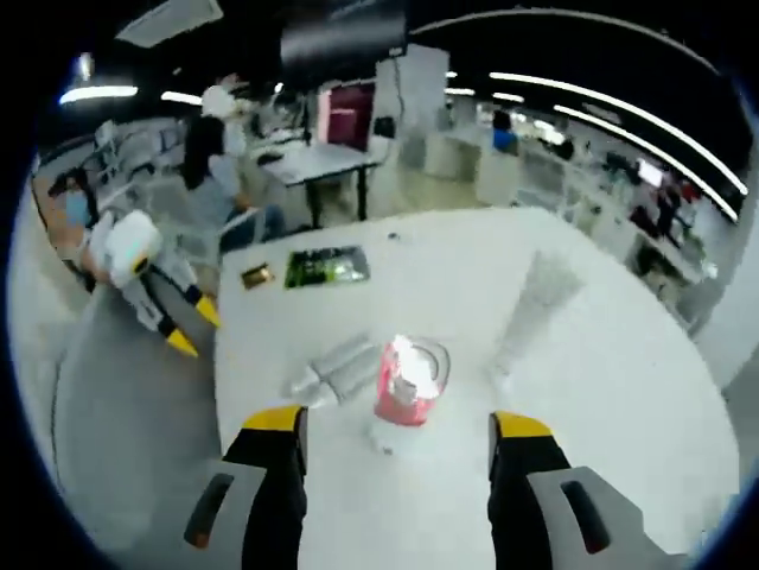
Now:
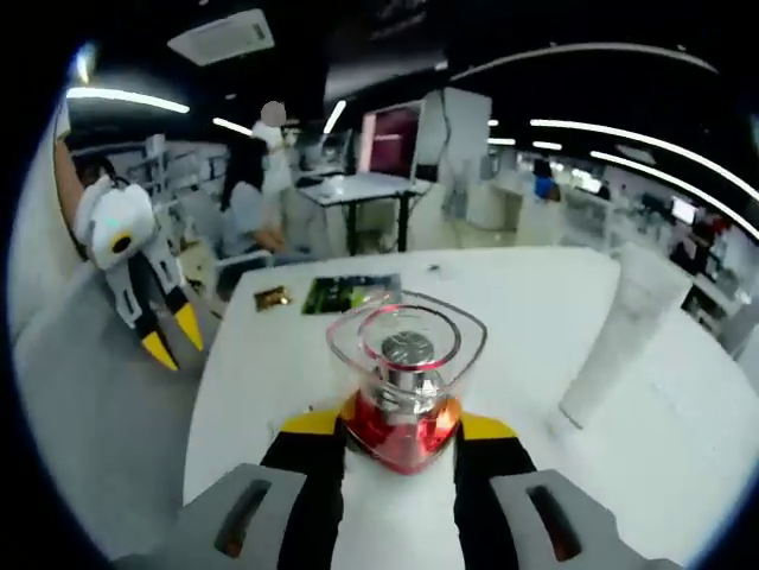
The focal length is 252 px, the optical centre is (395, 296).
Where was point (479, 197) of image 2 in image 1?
[437, 149]
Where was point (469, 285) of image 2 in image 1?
[422, 250]
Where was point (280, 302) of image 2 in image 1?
[265, 279]
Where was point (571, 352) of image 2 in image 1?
[509, 307]
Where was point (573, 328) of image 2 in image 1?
[514, 286]
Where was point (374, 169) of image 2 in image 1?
[332, 141]
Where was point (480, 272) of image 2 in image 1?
[433, 236]
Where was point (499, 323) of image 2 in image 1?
[448, 284]
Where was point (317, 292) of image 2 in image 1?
[295, 266]
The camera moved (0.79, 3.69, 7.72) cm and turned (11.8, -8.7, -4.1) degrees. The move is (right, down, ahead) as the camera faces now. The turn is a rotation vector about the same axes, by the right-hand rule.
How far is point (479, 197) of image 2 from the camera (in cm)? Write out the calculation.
Same point in image 1: (437, 149)
Lens distortion: too large to triangulate
Depth by eye ≈ 323.8 cm
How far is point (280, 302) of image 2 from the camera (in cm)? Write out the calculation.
Same point in image 1: (265, 279)
Lens distortion: too large to triangulate
Depth by eye ≈ 36.7 cm
